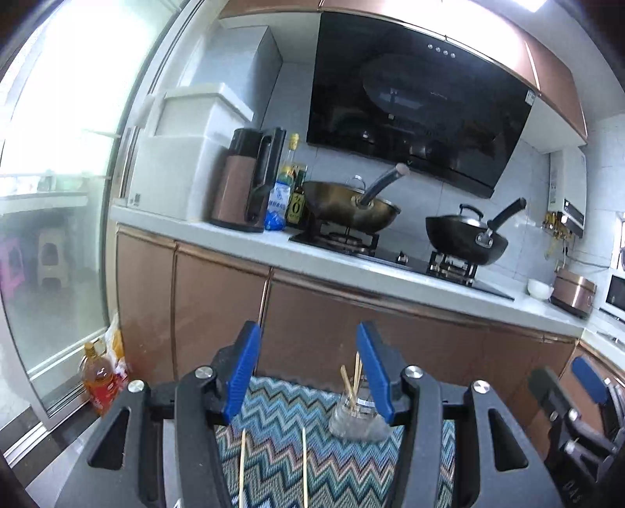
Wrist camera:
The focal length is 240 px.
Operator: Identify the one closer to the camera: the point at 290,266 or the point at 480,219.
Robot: The point at 290,266
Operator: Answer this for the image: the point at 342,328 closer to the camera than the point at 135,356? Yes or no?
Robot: Yes
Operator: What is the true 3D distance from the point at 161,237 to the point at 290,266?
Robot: Approx. 0.354 metres
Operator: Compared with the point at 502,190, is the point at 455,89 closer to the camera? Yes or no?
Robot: Yes
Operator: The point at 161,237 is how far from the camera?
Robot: Approx. 0.534 metres
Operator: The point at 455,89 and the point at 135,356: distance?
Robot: Approx. 1.473 metres
